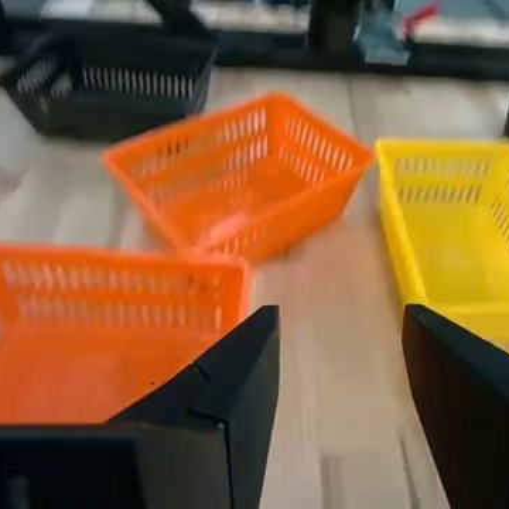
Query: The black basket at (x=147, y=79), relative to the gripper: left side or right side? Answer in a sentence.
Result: To bring the tool in line with the black basket at (x=147, y=79), nudge it left.
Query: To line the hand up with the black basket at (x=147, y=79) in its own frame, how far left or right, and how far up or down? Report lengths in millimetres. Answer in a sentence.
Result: The alignment correction needed for the black basket at (x=147, y=79) in the tool frame is 165 millimetres to the left and 56 millimetres up.
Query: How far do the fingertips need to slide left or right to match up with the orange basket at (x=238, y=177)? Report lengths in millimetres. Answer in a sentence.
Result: For the fingers to line up with the orange basket at (x=238, y=177), the hand should shift 69 millimetres to the left.
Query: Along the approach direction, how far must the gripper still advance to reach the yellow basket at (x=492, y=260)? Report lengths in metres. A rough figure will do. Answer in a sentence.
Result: The approach-axis offset between the TCP and the yellow basket at (x=492, y=260) is 0.22 metres.
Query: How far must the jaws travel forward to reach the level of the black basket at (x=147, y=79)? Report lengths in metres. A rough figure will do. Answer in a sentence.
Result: The approach-axis offset between the TCP and the black basket at (x=147, y=79) is 0.37 metres.
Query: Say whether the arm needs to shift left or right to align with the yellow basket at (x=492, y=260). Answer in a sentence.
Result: From the hand's current position, the yellow basket at (x=492, y=260) is to the right.
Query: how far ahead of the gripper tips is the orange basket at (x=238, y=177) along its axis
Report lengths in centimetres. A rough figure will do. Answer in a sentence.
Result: Projected onto the approach axis, the distance from the fingertips to the orange basket at (x=238, y=177) comes to 28 centimetres.
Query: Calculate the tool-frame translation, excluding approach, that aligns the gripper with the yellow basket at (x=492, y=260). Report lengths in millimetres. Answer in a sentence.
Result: The in-plane displacement from the gripper axis to the yellow basket at (x=492, y=260) amounts to 123 millimetres to the right and 68 millimetres down.
